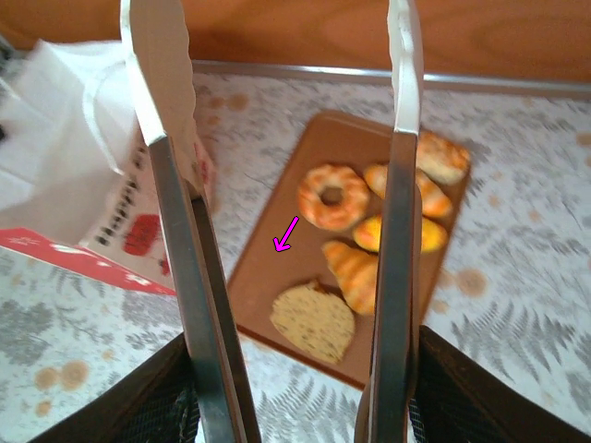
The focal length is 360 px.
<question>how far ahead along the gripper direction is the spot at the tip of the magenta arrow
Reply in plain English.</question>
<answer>About 38.6 cm.</answer>
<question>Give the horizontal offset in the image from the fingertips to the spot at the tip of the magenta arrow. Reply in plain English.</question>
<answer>Should be 3.1 cm left.</answer>
